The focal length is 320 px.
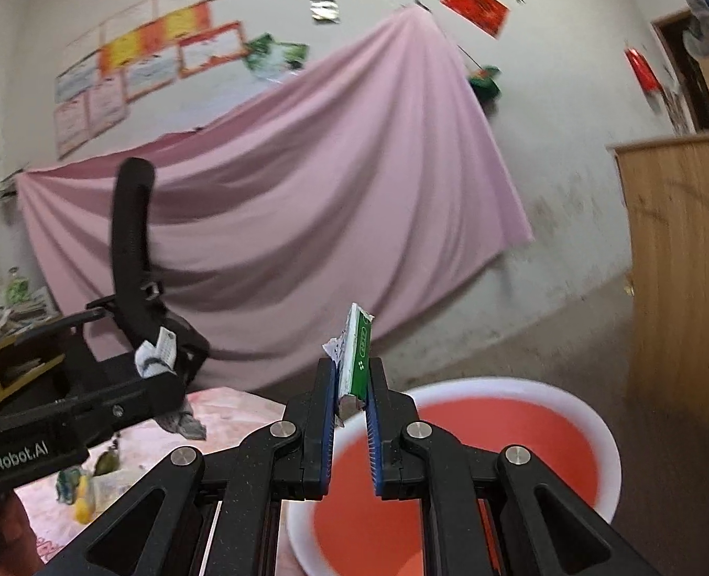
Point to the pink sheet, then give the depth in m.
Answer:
(295, 185), 1.047 m

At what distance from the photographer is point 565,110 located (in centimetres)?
122.6

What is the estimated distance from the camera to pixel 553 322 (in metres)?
1.30

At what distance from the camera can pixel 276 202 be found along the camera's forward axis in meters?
1.04

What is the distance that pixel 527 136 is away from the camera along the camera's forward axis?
47.48 inches

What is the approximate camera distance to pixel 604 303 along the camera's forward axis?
4.073 feet

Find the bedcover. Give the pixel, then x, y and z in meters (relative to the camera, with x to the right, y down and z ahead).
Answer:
[238, 405], at (-0.143, 0.146, 0.361)

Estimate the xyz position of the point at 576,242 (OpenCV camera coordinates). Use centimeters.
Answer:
(112.1, -22.3, 133.6)

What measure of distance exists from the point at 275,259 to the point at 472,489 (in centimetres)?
103.7

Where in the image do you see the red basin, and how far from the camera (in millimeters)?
(505, 436), 302 millimeters

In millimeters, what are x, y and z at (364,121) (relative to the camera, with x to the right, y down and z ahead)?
(41, -597, 1049)

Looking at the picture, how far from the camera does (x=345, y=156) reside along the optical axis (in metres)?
1.05

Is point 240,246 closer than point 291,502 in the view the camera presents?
No

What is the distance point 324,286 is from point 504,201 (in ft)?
2.54

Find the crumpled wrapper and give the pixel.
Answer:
(156, 355)

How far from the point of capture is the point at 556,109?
1.22 metres

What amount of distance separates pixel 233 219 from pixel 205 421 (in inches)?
32.94

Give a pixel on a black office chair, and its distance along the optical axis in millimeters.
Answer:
[133, 248], 606 millimeters

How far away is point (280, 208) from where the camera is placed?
1041 millimetres

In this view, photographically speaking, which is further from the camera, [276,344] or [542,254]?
[542,254]

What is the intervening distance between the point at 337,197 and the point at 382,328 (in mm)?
493

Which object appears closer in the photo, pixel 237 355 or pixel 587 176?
pixel 237 355
